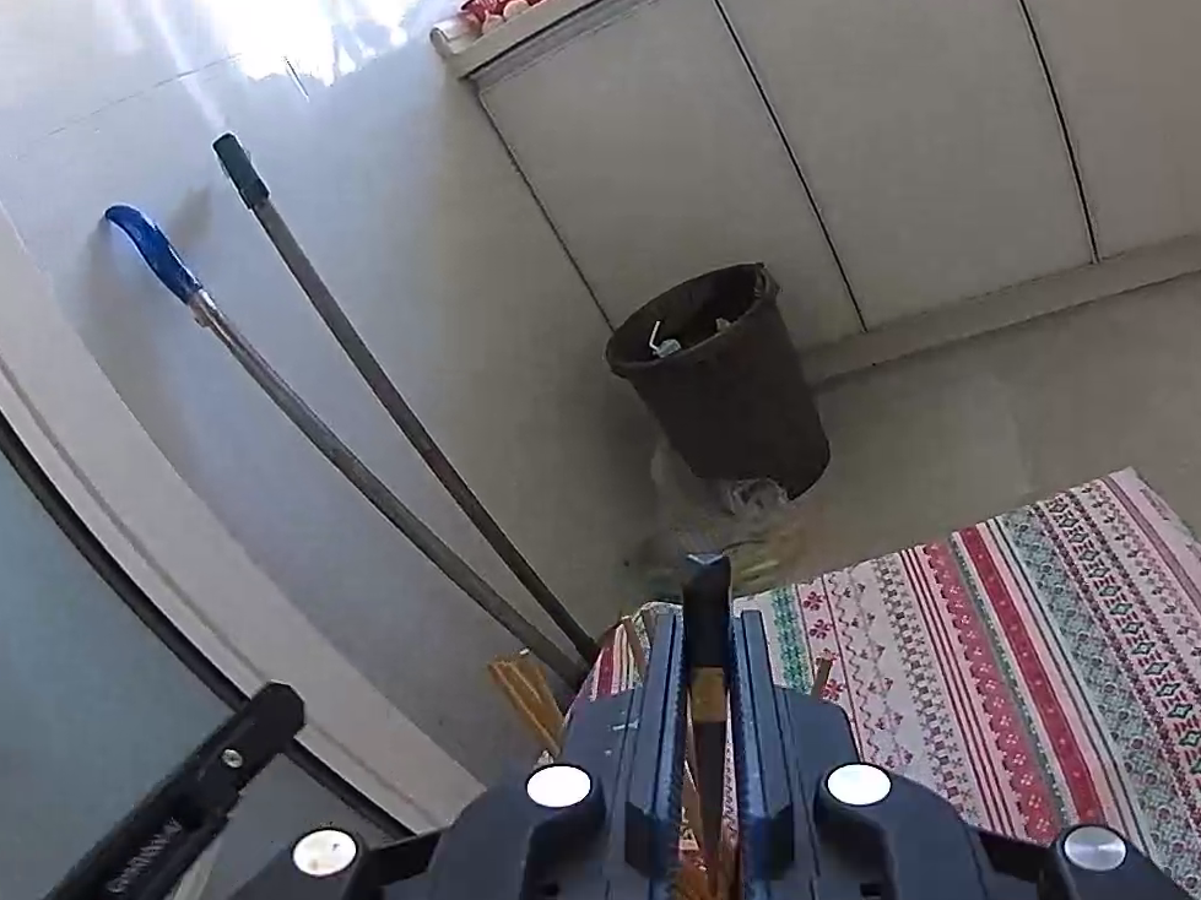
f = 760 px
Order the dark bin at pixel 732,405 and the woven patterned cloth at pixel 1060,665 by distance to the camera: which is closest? the woven patterned cloth
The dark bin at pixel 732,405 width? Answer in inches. 8.3 inches
